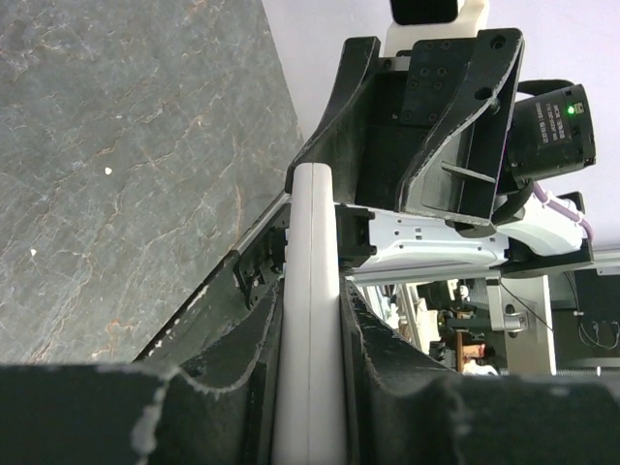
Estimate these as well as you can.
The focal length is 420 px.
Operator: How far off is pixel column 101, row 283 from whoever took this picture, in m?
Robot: About 0.343m from the camera.
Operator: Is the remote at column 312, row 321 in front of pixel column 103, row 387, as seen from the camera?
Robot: No
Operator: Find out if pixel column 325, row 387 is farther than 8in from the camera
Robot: No
